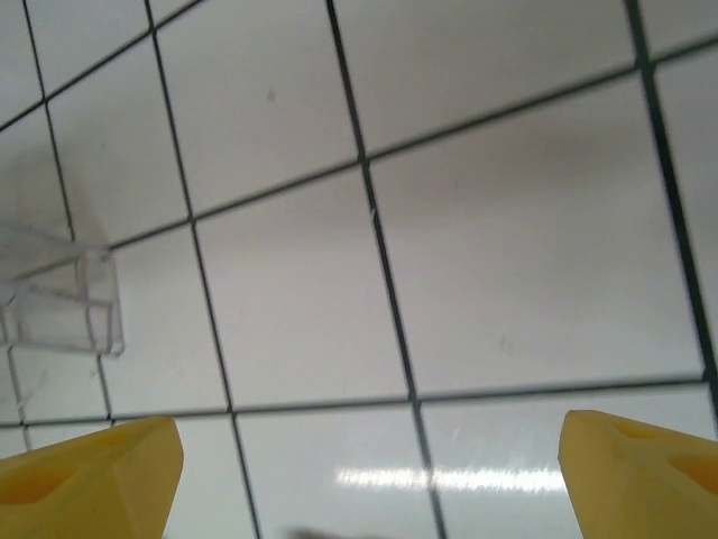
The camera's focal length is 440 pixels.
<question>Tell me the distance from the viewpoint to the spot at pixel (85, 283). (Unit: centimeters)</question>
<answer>The spot at pixel (85, 283) sits about 26.7 cm away.</answer>
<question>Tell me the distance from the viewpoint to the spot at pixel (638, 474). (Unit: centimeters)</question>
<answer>The spot at pixel (638, 474) sits about 6.7 cm away.</answer>
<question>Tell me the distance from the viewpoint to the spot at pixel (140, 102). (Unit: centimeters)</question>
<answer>The spot at pixel (140, 102) sits about 23.4 cm away.</answer>
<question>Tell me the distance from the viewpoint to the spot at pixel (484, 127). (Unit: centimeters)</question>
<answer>The spot at pixel (484, 127) sits about 15.9 cm away.</answer>
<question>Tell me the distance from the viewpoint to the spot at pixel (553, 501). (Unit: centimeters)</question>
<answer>The spot at pixel (553, 501) sits about 15.9 cm away.</answer>
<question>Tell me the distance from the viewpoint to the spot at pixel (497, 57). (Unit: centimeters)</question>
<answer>The spot at pixel (497, 57) sits about 15.4 cm away.</answer>
